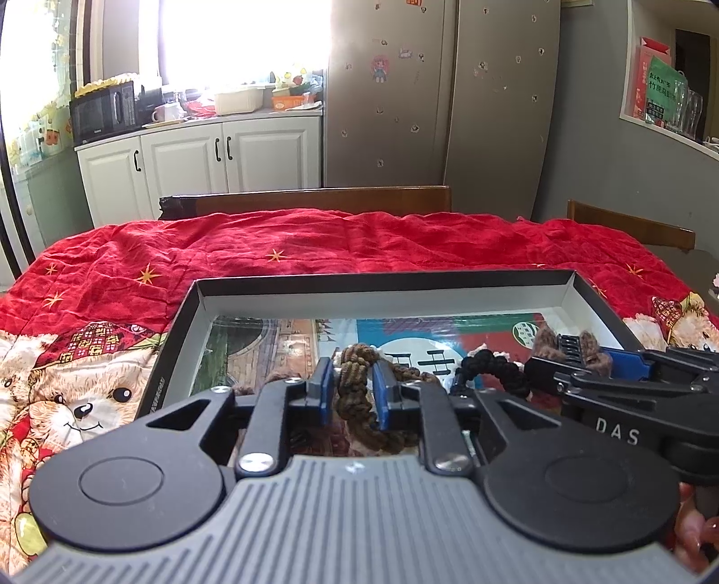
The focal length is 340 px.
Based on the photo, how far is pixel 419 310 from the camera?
24.9 cm

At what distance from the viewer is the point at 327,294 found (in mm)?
239

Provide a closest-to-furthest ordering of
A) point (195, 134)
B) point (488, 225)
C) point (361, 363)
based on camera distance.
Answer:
point (361, 363) → point (488, 225) → point (195, 134)

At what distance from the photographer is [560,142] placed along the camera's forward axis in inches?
44.84

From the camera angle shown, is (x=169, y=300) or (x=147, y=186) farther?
(x=147, y=186)

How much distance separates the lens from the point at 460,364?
7.71 inches

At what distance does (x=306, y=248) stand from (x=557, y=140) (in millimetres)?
1361

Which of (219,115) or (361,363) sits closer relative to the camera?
(361,363)

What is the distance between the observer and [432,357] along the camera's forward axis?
21.7cm

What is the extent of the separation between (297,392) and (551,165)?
153.2 centimetres

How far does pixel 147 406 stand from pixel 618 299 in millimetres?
420

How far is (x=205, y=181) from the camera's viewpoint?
1.463 metres

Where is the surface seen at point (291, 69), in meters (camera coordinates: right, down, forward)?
(-0.325, -1.085, 1.410)

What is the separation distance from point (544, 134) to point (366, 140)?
75.8cm

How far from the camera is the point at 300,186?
1.540m

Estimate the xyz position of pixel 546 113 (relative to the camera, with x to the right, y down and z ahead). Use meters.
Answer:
(0.781, -0.709, 1.083)

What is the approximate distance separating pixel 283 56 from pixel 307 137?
2.150ft

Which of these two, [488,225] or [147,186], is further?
[147,186]

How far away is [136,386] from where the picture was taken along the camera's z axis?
0.186m

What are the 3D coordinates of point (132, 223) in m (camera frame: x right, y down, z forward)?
(-0.291, -0.081, 0.360)

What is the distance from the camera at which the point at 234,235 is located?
0.354m

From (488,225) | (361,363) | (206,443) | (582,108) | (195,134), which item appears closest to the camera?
(206,443)

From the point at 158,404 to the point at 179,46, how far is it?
2.153 m
